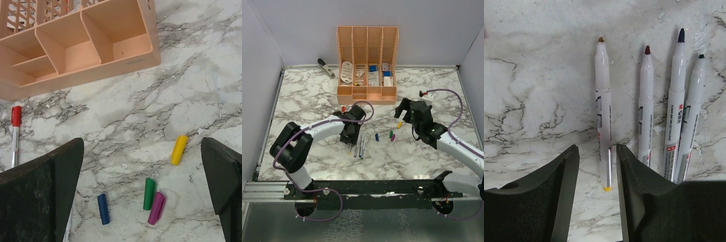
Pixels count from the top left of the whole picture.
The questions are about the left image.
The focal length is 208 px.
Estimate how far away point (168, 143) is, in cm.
29.5
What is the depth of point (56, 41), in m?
0.34
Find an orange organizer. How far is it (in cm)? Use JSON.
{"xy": [103, 57], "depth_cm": 31.8}
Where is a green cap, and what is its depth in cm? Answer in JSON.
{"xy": [149, 193], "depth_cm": 28.0}
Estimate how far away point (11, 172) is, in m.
0.09
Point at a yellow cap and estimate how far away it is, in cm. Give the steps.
Position in the image: (179, 149)
Opposite edges: (173, 165), (184, 135)
Apparent size = sqrt((184 - 173)^2 + (165 - 135)^2) = 32 px
Physical size: about 4.2 cm
Depth = focal length * physical size / apparent size = 208 * 4.2 / 32 = 27.3 cm
